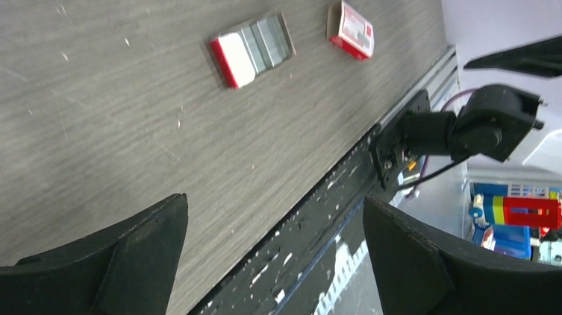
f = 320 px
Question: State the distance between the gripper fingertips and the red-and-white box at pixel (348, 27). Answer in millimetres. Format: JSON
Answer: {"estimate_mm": 249}

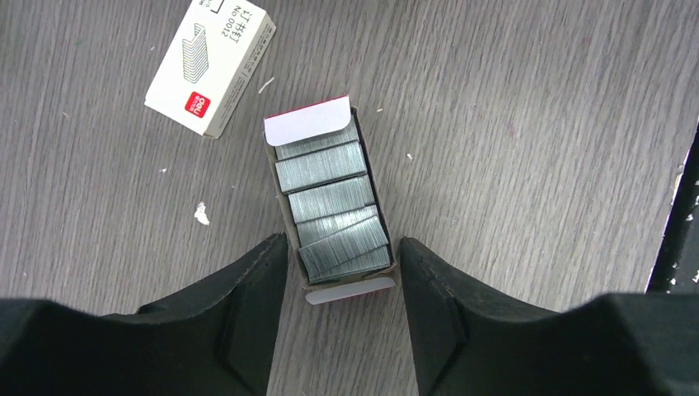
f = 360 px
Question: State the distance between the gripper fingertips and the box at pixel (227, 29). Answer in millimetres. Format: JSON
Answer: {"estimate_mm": 98}

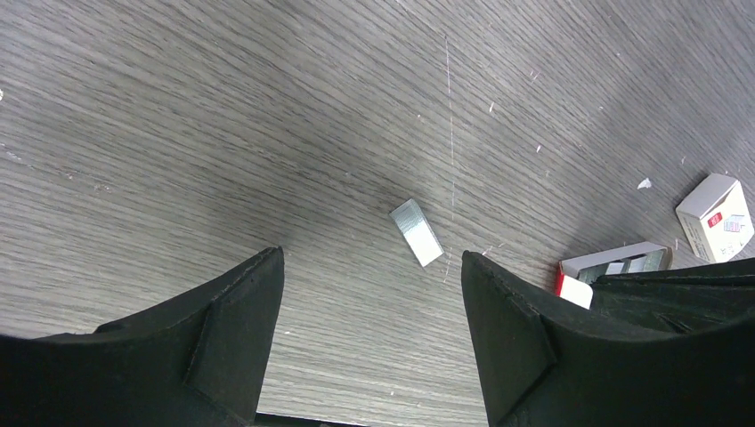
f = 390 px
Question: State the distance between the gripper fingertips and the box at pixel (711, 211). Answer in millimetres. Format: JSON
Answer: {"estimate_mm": 203}

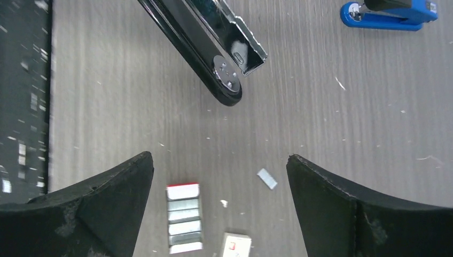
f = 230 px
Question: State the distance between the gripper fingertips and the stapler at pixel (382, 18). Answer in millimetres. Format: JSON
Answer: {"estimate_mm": 379}

